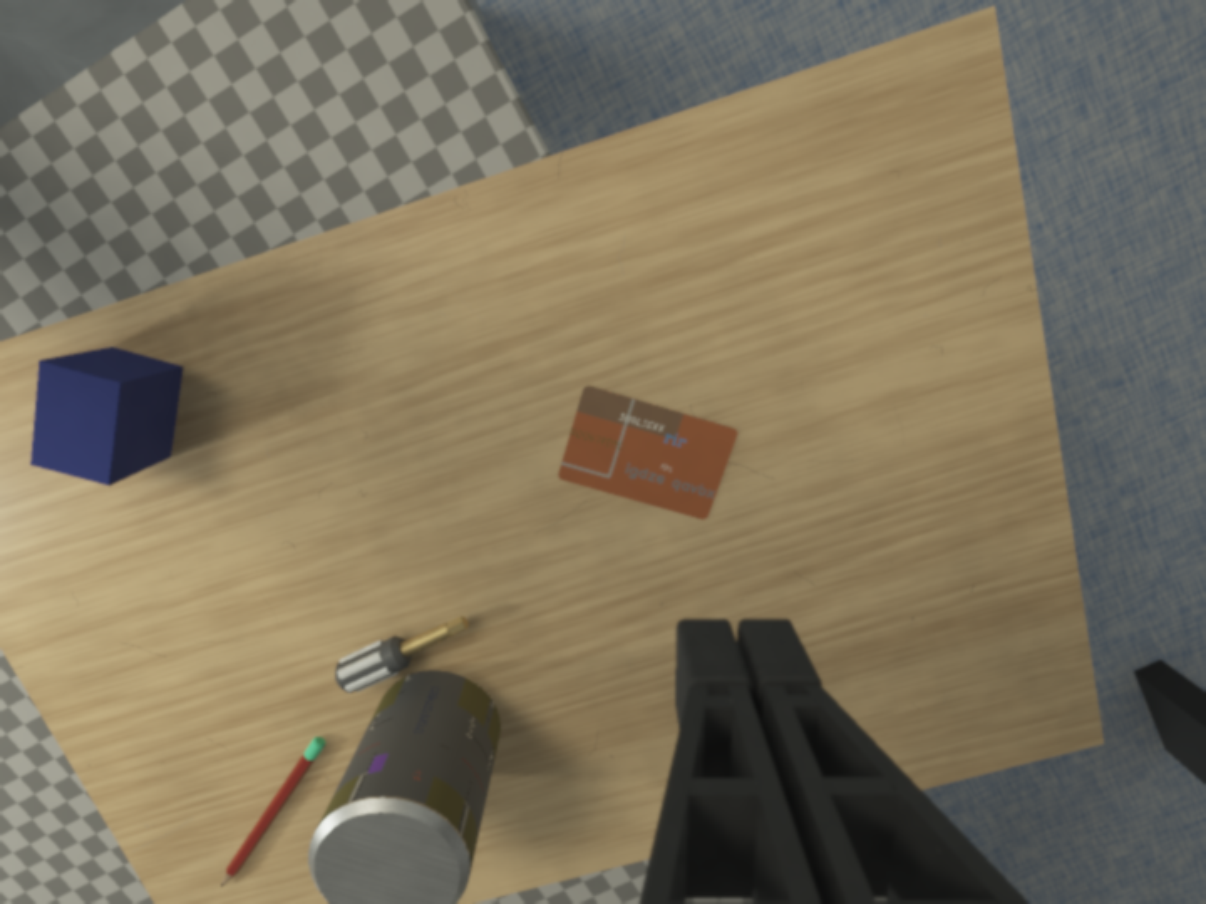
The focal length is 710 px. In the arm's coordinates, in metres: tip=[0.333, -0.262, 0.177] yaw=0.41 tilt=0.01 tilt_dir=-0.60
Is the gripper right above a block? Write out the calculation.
Block: pixel (104, 414)
Spot straight below the gripper: (641, 378)
Offset right in the picture ~ -0.249 m
Offset up in the picture ~ -0.005 m
Picture right, in the arm's axes = (cos(yaw), sin(yaw)) = (cos(0.41), sin(0.41)) = (0.917, 0.399)
Picture up, in the arm's axes = (-sin(yaw), cos(yaw)) = (-0.399, 0.917)
Move = offset right * picture right + offset up * picture up = -0.249 * (0.917, 0.399) + (-0.005) * (-0.399, 0.917) = (-0.226, -0.104) m
Target = tip + move = (0.333, -0.262) + (-0.226, -0.104) = (0.107, -0.366) m
Distance to move = sqrt((-0.226)**2 + (-0.104)**2) = 0.249 m
Lined up (within 0.02 m)? 0.249 >= 0.02, so no
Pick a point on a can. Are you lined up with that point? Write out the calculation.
Can: pixel (411, 797)
Spot straight below the gripper: (641, 378)
Offset right in the picture ~ -0.108 m
Offset up in the picture ~ -0.171 m
Picture right, in the arm's axes = (cos(yaw), sin(yaw)) = (cos(0.41), sin(0.41)) = (0.917, 0.399)
Picture up, in the arm's axes = (-sin(yaw), cos(yaw)) = (-0.399, 0.917)
Move = offset right * picture right + offset up * picture up = -0.108 * (0.917, 0.399) + (-0.171) * (-0.399, 0.917) = (-0.031, -0.200) m
Target = tip + move = (0.333, -0.262) + (-0.031, -0.200) = (0.302, -0.462) m
Distance to move = sqrt((-0.031)**2 + (-0.200)**2) = 0.202 m
Lined up (within 0.02 m)? 0.202 >= 0.02, so no
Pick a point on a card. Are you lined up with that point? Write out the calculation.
Card: pixel (647, 452)
Spot straight below the gripper: (641, 378)
Offset right in the picture ~ 0.003 m
Offset up in the picture ~ -0.041 m
Picture right, in the arm's axes = (cos(yaw), sin(yaw)) = (cos(0.41), sin(0.41)) = (0.917, 0.399)
Picture up, in the arm's axes = (-sin(yaw), cos(yaw)) = (-0.399, 0.917)
Move = offset right * picture right + offset up * picture up = 0.003 * (0.917, 0.399) + (-0.041) * (-0.399, 0.917) = (0.019, -0.036) m
Target = tip + move = (0.333, -0.262) + (0.019, -0.036) = (0.352, -0.298) m
Distance to move = sqrt(0.019**2 + (-0.036)**2) = 0.041 m
Lined up (within 0.02 m)? 0.041 >= 0.02, so no
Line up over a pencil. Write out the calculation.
Pencil: pixel (275, 807)
Spot straight below the gripper: (641, 378)
Offset right in the picture ~ -0.224 m
Offset up in the picture ~ -0.261 m
Picture right, in the arm's axes = (cos(yaw), sin(yaw)) = (cos(0.41), sin(0.41)) = (0.917, 0.399)
Picture up, in the arm's axes = (-sin(yaw), cos(yaw)) = (-0.399, 0.917)
Move = offset right * picture right + offset up * picture up = -0.224 * (0.917, 0.399) + (-0.261) * (-0.399, 0.917) = (-0.101, -0.329) m
Target = tip + move = (0.333, -0.262) + (-0.101, -0.329) = (0.232, -0.591) m
Distance to move = sqrt((-0.101)**2 + (-0.329)**2) = 0.344 m
Lined up before moving (within 0.02 m)? 0.344 >= 0.02, so no
